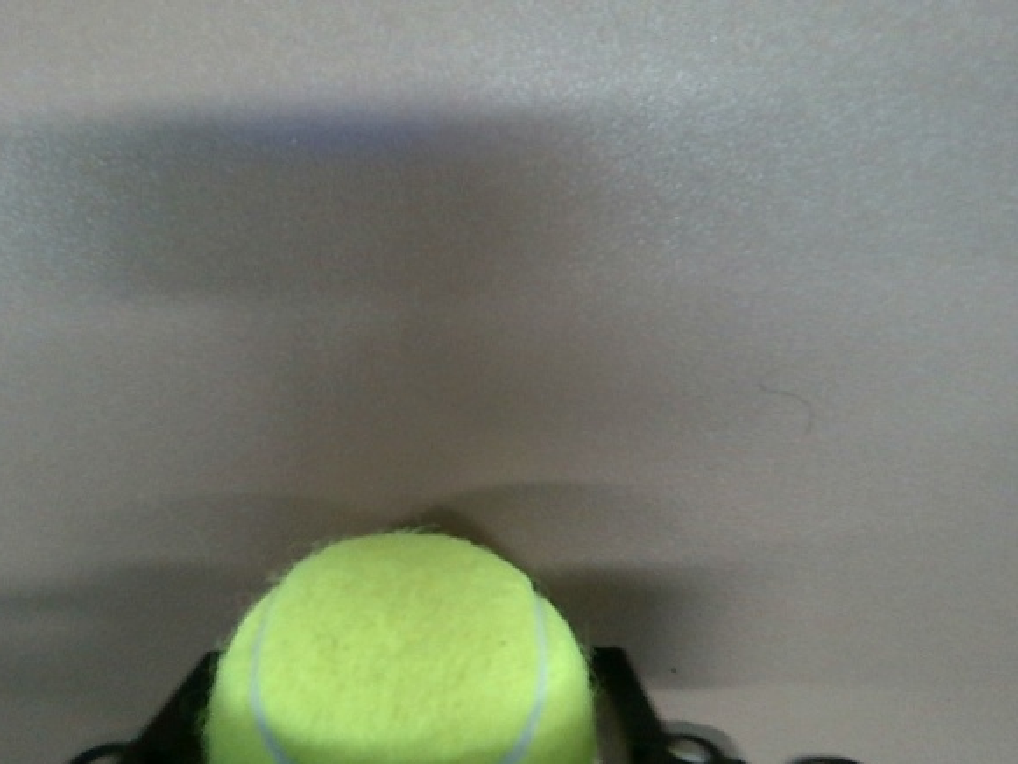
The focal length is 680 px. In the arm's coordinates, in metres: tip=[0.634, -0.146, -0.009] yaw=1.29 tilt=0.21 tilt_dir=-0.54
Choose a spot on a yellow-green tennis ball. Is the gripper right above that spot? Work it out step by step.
Yellow-green tennis ball: at (400, 700)
Going straight down, the gripper lands at: (417, 670)
Offset right in the picture ≈ 0.004 m
Offset up in the picture ≈ 0.032 m (as if seen from straight overhead; perspective puts the point's pixel below the landing spot)
Picture right, in the arm's axes = (cos(yaw), sin(yaw)) = (cos(1.29), sin(1.29)) = (0.277, 0.961)
Picture up, in the arm's axes = (-sin(yaw), cos(yaw)) = (-0.961, 0.277)
Move = offset right × picture right + offset up × picture up = 0.004 × (0.277, 0.961) + 0.032 × (-0.961, 0.277) = (-0.030, 0.013) m
New position = tip + move = (0.634, -0.146) + (-0.030, 0.013) = (0.604, -0.133) m
Length of the move = √((-0.030)² + 0.013²) = 0.033 m
Lined up (within 0.02 m)? 0.033 ≥ 0.02, so no
